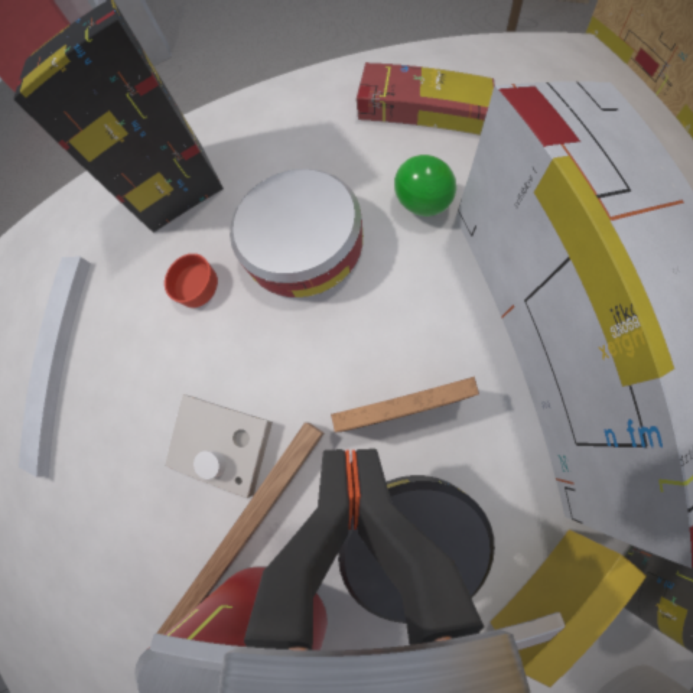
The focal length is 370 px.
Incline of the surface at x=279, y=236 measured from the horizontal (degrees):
0°
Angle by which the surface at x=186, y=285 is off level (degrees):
0°
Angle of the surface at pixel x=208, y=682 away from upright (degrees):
90°
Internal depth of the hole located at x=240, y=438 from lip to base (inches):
0.2in
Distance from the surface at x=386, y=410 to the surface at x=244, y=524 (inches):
4.4in
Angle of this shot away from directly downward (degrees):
14°
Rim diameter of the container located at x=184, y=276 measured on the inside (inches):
1.3in
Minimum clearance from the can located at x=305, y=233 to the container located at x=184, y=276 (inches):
0.9in
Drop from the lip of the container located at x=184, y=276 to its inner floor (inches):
0.5in
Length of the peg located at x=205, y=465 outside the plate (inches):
0.4in
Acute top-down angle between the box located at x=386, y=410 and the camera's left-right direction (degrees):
14°
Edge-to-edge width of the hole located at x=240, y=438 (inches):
0.4in
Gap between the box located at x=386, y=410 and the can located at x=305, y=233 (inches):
3.1in
